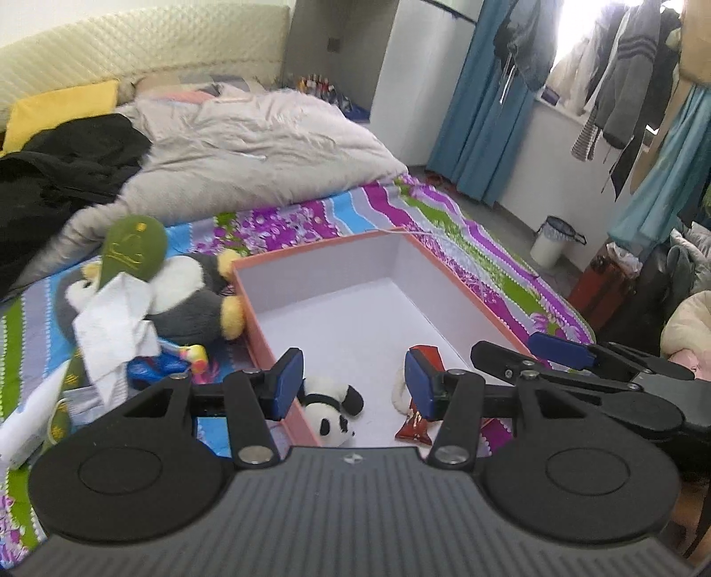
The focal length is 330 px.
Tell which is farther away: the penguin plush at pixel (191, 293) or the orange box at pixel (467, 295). the orange box
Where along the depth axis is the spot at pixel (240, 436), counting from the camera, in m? 0.066m
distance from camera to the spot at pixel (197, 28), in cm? 123.2cm
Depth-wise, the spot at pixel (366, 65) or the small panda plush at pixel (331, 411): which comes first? the small panda plush at pixel (331, 411)
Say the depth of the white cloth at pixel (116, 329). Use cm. 31.4cm
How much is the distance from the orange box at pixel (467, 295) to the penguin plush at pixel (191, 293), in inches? 15.6in
